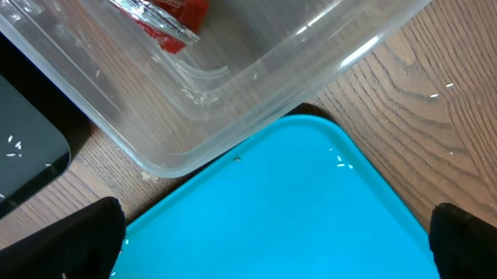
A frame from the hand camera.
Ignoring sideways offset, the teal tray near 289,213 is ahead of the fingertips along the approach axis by 15.1 cm.
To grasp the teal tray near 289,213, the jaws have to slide right.
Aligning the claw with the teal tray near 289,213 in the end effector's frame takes 1.0 cm right and 15.2 cm down.
